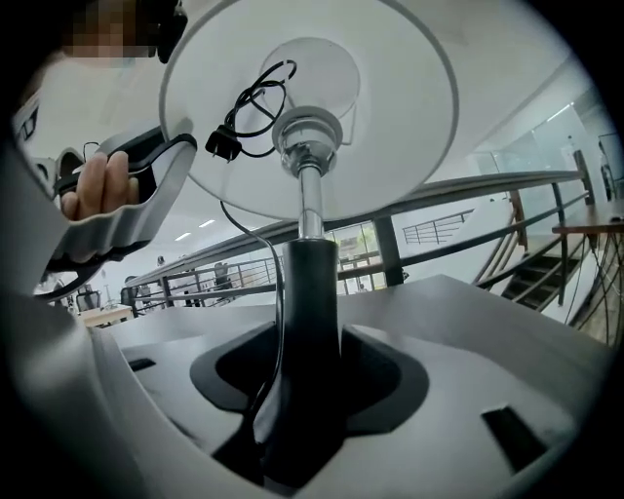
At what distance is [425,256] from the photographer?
465 mm

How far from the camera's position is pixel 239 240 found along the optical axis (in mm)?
622

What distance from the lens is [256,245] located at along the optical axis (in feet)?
2.008

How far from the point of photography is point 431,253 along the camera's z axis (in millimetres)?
462

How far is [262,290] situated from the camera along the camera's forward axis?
0.647m

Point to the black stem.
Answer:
(306,361)

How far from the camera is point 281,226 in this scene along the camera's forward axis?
573mm

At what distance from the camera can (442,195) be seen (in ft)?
1.374
